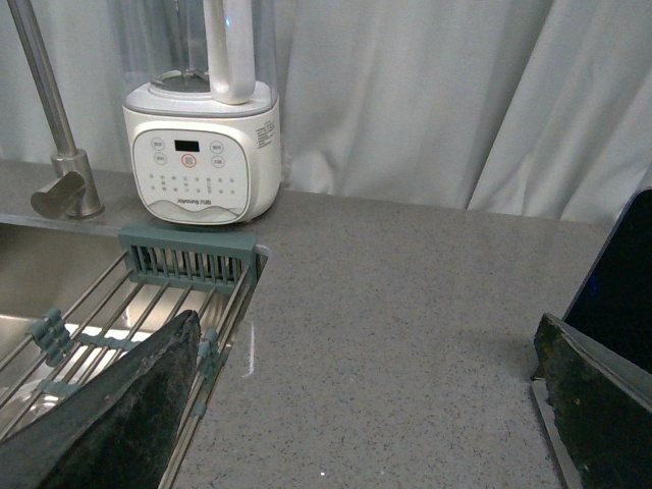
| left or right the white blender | left |
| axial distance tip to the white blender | 41.8 centimetres |
